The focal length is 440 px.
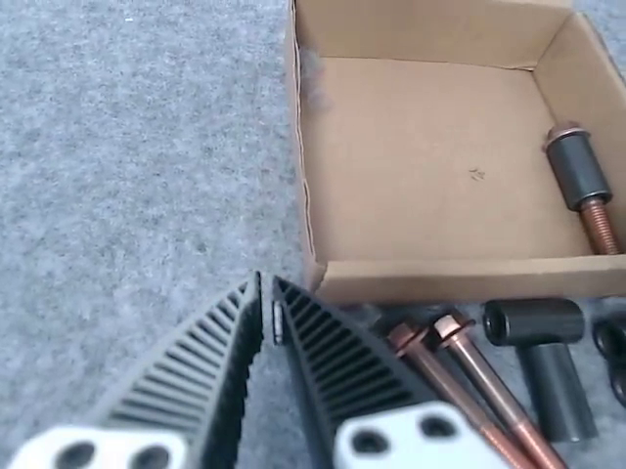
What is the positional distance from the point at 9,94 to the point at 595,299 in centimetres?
28.4

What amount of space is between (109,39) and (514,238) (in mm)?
229

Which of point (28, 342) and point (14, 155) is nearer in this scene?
point (28, 342)

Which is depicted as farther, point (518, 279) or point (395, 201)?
point (395, 201)

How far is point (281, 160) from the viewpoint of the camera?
20.8cm

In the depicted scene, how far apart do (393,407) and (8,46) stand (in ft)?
0.857

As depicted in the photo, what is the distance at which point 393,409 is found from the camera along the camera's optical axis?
81 mm

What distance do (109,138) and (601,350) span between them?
231mm

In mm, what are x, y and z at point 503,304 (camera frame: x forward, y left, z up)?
(170, -73, -26)

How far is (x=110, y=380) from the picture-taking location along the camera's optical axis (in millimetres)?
154

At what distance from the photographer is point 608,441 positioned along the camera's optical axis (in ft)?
0.528

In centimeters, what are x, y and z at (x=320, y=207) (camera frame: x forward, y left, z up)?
(19.5, -0.4, 1.3)

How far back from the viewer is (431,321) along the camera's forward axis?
0.169 metres

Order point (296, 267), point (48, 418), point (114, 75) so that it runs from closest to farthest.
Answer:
1. point (48, 418)
2. point (296, 267)
3. point (114, 75)

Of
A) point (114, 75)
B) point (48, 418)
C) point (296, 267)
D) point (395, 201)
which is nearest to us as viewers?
point (48, 418)

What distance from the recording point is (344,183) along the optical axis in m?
0.203

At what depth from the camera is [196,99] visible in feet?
0.726

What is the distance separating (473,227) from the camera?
0.200 meters

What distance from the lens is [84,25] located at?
0.240m

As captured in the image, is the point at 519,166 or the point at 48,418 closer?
the point at 48,418

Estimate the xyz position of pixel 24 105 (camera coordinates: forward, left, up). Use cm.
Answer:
(20.9, 13.6, 6.2)

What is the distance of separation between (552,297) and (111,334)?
6.63 inches

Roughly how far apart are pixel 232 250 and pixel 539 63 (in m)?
0.208
